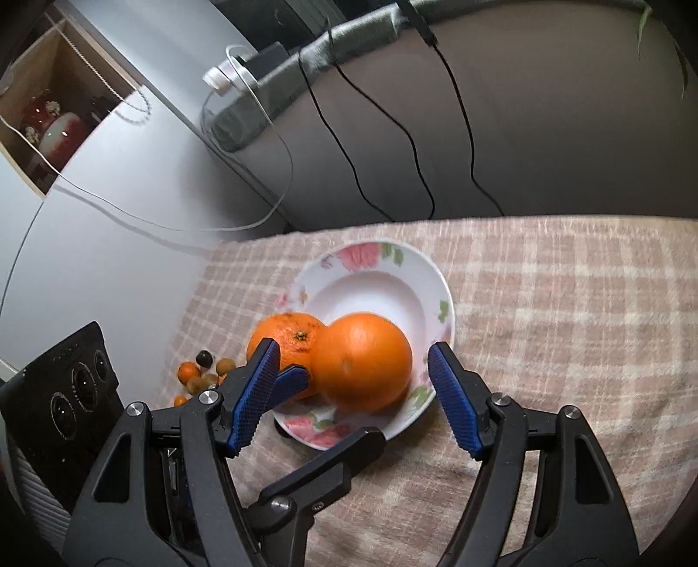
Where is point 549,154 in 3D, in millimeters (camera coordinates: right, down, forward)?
(242, -148, 237)

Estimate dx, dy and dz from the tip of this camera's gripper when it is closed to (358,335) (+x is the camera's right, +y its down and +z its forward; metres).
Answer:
(0.003, -0.003, 0.019)

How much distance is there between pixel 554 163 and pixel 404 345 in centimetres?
30.1

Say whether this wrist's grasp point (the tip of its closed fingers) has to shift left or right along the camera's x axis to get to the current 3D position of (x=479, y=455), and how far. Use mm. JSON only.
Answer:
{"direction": "right", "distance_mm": 36}

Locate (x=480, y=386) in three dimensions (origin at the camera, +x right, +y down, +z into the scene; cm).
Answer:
(4.5, 3.8, 8.0)

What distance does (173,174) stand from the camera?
431mm

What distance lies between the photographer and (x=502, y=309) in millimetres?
177

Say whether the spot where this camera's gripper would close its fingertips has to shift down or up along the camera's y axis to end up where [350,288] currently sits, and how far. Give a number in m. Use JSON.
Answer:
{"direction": "up", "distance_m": 0.024}

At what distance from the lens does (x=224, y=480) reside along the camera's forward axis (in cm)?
4.3

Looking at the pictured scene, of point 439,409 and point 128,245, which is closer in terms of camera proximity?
point 439,409

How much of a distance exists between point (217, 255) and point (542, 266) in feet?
1.747

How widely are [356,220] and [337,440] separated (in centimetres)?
44.1

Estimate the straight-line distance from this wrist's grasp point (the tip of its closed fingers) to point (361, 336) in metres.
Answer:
0.019

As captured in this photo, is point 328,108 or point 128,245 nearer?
point 328,108

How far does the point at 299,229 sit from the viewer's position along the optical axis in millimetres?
679

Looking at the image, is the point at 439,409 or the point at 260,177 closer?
the point at 439,409

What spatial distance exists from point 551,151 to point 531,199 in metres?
0.088

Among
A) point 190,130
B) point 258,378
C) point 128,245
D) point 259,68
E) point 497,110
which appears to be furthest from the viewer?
point 190,130

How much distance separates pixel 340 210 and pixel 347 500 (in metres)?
0.486

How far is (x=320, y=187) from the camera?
49.2 cm

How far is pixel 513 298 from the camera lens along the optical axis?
0.176 meters

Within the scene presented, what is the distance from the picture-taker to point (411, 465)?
0.494 feet

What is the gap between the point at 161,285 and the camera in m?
0.433

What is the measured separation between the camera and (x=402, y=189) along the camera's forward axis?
1.340 feet

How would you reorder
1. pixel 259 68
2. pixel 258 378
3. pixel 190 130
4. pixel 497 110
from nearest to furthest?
pixel 258 378
pixel 497 110
pixel 259 68
pixel 190 130

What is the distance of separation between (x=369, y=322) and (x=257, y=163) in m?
0.473

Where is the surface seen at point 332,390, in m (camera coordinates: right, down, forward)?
(-0.011, 0.066, 0.146)
